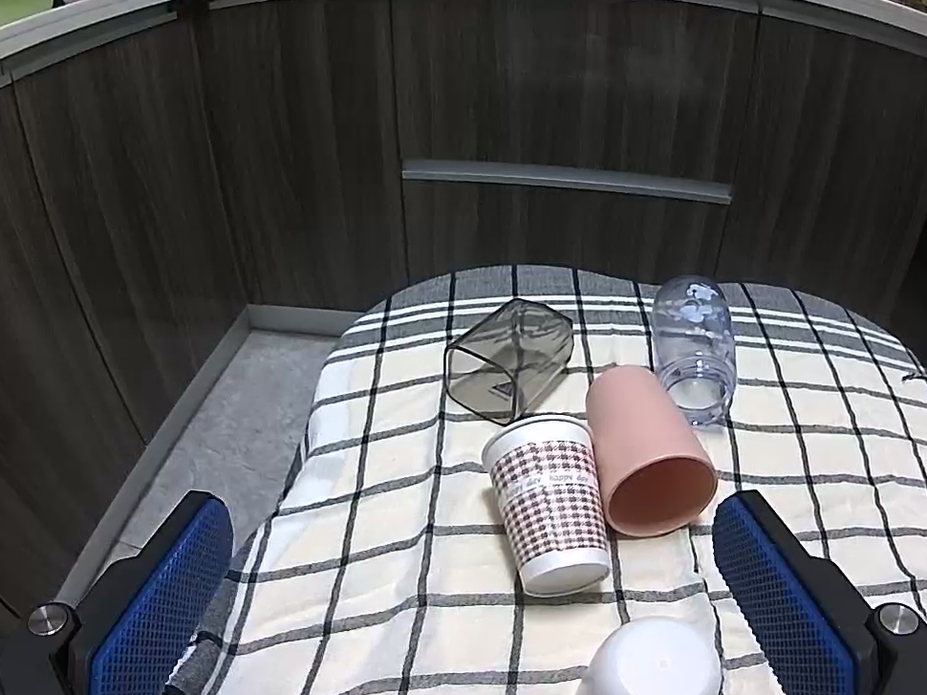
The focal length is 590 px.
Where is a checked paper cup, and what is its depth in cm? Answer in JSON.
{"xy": [551, 504], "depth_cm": 31.4}
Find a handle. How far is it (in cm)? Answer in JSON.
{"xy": [566, 181], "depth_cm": 98.7}
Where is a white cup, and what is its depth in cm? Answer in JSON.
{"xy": [647, 687], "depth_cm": 21.4}
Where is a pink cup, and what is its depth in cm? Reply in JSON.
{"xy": [647, 451], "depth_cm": 32.8}
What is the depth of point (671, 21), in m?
0.790
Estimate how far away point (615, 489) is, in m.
0.358
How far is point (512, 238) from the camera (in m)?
1.074
